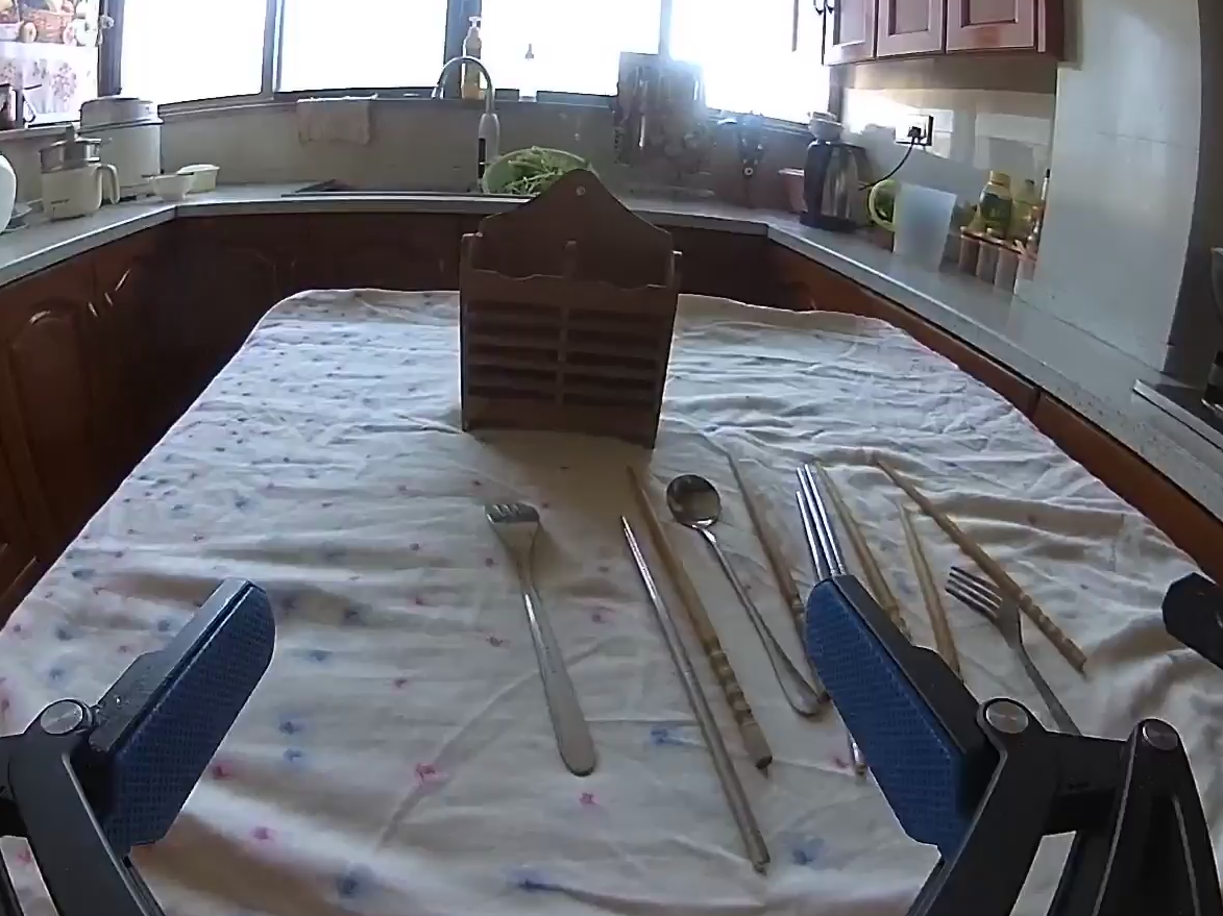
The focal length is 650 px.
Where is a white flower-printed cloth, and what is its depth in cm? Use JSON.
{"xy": [389, 871], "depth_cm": 16.2}
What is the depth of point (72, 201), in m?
1.19
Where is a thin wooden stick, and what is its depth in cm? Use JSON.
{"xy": [742, 716], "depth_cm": 23.2}
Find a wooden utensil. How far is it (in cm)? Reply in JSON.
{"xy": [916, 547], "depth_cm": 34.0}
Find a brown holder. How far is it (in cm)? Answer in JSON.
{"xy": [568, 283], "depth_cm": 41.8}
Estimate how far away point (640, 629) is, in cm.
28.3
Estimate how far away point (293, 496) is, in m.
0.36
